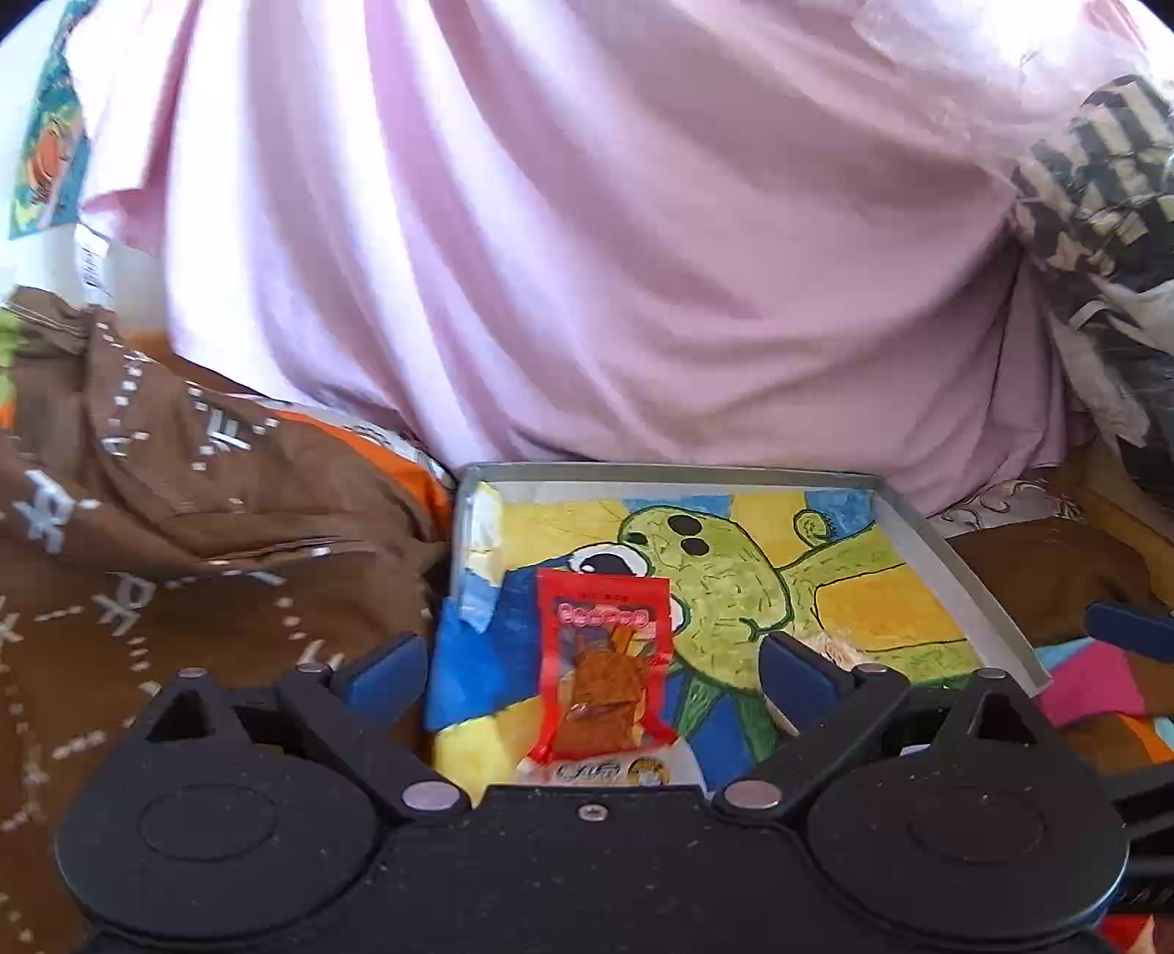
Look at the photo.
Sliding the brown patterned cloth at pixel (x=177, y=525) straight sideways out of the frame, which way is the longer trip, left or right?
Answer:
Right.
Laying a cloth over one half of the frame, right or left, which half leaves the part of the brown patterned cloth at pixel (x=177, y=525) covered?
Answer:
Left.
